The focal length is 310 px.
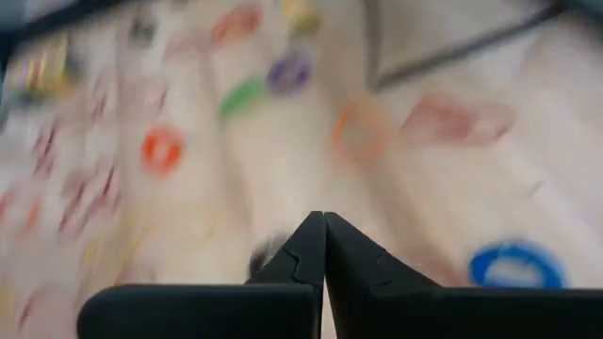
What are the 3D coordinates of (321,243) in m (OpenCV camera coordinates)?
(0.006, 0.019, 0.079)

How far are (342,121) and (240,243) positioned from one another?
0.524 feet

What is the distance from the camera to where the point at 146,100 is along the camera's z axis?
0.401 metres

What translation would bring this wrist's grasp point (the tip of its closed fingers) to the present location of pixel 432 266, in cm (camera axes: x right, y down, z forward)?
(9.5, 5.6, 13.1)

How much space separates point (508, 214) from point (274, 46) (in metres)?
0.321

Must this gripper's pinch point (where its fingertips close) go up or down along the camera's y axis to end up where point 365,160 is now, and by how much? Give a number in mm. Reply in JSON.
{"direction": "up", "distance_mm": 29}

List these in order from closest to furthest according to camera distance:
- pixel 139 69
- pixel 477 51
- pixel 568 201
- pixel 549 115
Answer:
pixel 568 201 < pixel 549 115 < pixel 477 51 < pixel 139 69

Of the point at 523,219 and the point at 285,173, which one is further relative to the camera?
the point at 285,173

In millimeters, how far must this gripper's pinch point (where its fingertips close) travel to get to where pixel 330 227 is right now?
19

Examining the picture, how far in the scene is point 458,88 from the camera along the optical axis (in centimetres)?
31.0

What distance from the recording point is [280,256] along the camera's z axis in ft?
0.232

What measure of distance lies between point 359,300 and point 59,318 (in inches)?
13.51

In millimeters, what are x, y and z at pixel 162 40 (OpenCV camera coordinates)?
(-205, -197, 455)

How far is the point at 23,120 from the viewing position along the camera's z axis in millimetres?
436

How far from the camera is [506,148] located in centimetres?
27.2

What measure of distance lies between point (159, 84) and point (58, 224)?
0.208 m

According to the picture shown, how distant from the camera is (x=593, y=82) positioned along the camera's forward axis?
284 millimetres

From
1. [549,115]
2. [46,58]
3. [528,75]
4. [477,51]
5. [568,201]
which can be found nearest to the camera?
[568,201]

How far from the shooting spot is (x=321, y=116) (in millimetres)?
331

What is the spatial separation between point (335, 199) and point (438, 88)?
0.162 metres

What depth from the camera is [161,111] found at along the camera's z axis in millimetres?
385

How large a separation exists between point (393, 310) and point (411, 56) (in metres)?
0.350

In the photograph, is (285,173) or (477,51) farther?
(477,51)

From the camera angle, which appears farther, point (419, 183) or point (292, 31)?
point (292, 31)

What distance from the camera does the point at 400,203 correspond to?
269 mm

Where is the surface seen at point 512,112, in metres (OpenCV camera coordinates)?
(0.202, -0.056, 0.287)

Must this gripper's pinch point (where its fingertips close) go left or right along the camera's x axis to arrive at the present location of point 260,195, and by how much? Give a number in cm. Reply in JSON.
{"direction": "left", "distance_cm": 4.9}
